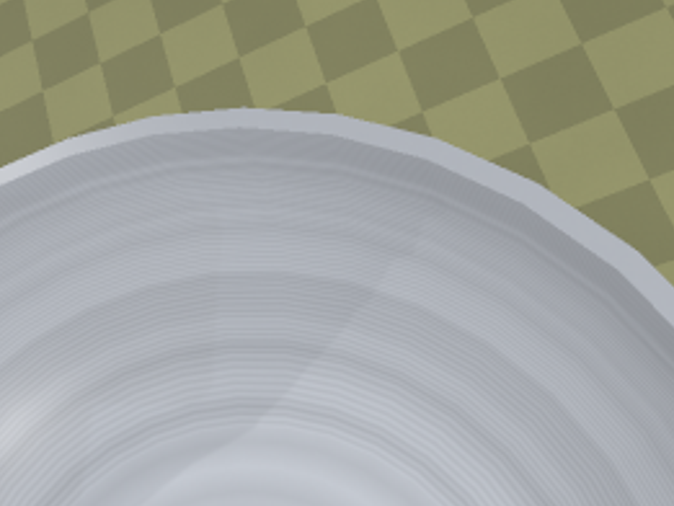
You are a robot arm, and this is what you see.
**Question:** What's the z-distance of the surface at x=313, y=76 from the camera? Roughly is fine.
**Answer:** 8 inches.

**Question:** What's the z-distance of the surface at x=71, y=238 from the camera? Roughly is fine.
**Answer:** 6 inches.

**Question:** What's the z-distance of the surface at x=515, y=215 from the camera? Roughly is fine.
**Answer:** 5 inches.

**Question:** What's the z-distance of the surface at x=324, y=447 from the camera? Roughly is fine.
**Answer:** 6 inches.

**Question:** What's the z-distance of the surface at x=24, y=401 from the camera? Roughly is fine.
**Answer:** 7 inches.

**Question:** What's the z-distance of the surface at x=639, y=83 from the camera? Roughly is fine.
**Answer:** 7 inches.

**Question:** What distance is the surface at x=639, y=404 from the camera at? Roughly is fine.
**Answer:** 5 inches.

